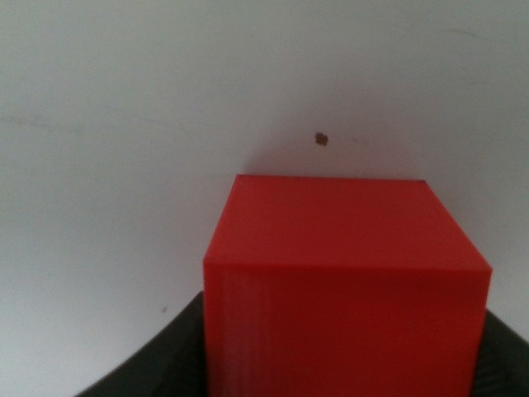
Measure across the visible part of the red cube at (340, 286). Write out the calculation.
Real size: about 4.8 cm
Edges: (204, 286), (488, 286)
Size in pixels = 488 - 204 = 284 px
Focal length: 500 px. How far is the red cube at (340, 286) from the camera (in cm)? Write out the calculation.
Distance = focal length * real size / size in pixels = 500 * 4.8 / 284 = 8.5 cm
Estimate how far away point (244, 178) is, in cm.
12.5
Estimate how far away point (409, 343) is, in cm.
8.6
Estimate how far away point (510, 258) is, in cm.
13.8
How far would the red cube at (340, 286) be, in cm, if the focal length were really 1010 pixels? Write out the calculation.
Distance = focal length * real size / size in pixels = 1010 * 4.8 / 284 = 17.1 cm
